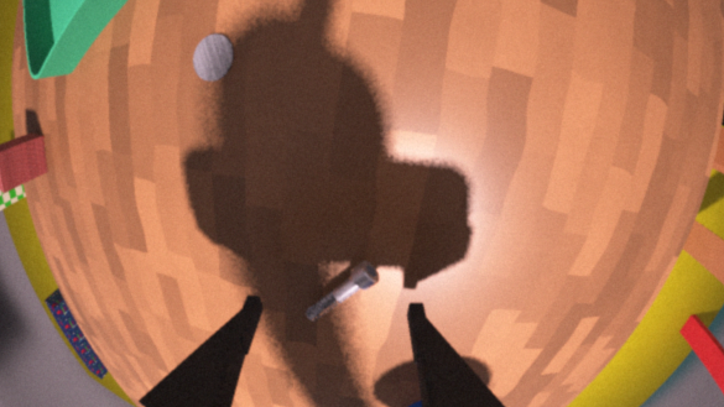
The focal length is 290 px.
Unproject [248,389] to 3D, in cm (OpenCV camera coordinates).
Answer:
(-10.0, 16.4, 20.1)

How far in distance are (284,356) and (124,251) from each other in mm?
138

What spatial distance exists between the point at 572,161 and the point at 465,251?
0.226 feet

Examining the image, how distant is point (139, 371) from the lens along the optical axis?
235 mm

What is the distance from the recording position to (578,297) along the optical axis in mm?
138

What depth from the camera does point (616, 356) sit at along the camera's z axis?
4.548 feet

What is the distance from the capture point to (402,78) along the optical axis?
103mm

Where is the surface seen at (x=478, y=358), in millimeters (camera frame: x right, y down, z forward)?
(78, 104, 161)

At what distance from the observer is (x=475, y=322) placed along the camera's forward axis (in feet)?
0.484

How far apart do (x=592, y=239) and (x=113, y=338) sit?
445mm

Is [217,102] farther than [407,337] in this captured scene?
No

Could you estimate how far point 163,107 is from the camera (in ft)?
0.370

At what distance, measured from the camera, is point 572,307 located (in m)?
0.141

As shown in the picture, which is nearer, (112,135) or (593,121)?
(593,121)

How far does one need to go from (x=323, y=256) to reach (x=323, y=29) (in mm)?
103

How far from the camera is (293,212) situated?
129mm
